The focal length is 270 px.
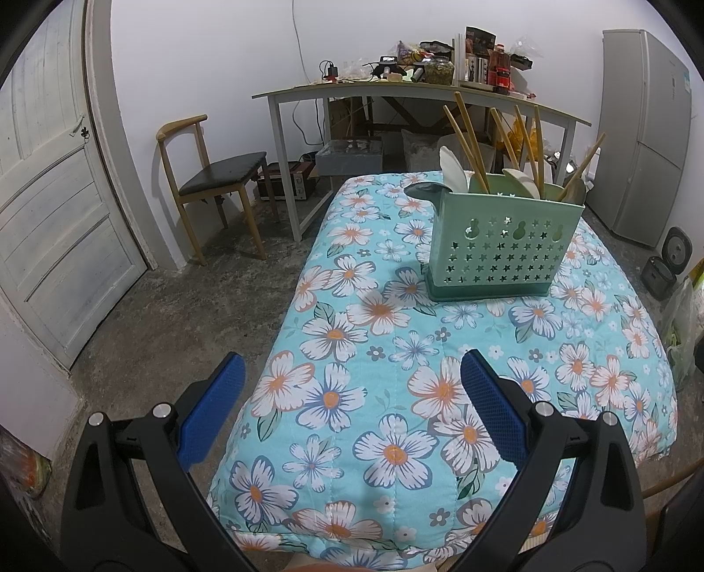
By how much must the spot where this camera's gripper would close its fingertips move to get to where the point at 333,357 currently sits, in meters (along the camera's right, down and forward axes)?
(-0.020, 0.044, 0.137)

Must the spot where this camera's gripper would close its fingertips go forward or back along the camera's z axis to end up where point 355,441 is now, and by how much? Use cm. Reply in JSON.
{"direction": "forward", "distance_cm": 7.0}

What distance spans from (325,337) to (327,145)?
3.939ft

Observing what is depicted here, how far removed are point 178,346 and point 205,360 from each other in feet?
0.522

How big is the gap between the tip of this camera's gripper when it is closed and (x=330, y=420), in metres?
0.126

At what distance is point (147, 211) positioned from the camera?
0.982 metres

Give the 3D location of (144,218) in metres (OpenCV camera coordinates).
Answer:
(-1.032, -0.304, 1.019)

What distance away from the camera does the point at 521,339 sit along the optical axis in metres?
0.264

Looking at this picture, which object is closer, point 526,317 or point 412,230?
point 526,317

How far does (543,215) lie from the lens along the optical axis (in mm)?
236

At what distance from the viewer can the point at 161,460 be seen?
0.041 metres

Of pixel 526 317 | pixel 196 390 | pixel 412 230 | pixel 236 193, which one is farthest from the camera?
pixel 236 193

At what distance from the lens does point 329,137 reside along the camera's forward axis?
56.25 inches

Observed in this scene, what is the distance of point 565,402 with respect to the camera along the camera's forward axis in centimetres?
19.6

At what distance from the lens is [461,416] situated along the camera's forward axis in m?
0.210

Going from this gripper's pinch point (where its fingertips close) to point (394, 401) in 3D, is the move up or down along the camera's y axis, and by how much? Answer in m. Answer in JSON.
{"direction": "down", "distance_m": 0.077}

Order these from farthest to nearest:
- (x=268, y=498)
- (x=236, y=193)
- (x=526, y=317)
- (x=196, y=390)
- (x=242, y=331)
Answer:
(x=236, y=193) > (x=242, y=331) > (x=526, y=317) > (x=268, y=498) > (x=196, y=390)

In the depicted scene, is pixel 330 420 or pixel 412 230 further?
pixel 412 230

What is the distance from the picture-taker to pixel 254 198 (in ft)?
5.680

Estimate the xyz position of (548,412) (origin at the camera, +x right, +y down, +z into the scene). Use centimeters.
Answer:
(5.6, 3.8, 5.6)

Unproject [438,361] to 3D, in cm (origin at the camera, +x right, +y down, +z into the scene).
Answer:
(8.6, 8.3, 25.8)

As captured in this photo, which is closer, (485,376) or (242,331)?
(485,376)

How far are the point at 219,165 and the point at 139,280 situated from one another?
0.793 m

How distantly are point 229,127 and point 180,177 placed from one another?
0.477 metres

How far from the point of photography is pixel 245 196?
3.307 feet

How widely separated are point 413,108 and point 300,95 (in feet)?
3.512

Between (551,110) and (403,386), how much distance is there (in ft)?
2.995
